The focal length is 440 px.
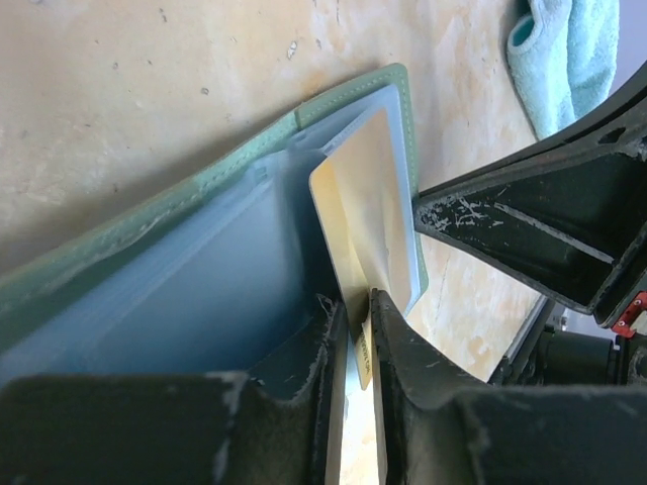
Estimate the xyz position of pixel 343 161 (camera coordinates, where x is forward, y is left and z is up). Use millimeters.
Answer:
(130, -6, 24)

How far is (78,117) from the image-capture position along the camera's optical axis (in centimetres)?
8.7

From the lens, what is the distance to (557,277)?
168 mm

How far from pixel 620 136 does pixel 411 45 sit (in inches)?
3.55

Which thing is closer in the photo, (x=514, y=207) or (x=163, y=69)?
(x=163, y=69)

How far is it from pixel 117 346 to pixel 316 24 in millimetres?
107

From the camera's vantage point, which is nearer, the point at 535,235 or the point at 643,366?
the point at 535,235

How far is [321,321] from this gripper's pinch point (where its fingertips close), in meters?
0.04

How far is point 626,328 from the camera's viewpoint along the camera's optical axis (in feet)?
0.50

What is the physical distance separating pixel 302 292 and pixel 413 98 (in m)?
0.10

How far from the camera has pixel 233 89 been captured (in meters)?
0.11

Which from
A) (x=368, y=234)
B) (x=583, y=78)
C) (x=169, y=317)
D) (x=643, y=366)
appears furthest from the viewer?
(x=583, y=78)

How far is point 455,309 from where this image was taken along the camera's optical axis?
249 millimetres

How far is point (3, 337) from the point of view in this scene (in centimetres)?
7.8

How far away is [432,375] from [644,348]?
356 millimetres

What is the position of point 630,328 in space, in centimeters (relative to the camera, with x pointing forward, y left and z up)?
(14.8, -11.1, -3.1)

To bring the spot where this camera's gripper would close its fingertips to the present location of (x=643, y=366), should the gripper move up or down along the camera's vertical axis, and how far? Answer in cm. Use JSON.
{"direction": "down", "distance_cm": 8.1}

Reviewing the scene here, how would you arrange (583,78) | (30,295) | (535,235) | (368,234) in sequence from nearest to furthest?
(30,295), (368,234), (535,235), (583,78)

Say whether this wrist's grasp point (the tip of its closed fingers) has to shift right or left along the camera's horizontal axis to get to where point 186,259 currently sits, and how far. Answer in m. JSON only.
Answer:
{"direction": "left", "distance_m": 0.043}

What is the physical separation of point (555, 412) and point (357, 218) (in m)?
0.11

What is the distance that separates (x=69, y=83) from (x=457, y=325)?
225 millimetres

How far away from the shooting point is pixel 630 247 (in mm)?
143

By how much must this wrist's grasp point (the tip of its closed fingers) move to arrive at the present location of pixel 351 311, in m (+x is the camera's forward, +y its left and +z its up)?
(-0.009, 0.003, -0.003)

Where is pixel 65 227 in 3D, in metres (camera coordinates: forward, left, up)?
(0.087, 0.049, 0.003)

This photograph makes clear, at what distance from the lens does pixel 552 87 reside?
1.067 ft

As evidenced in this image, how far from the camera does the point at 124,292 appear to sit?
93 mm
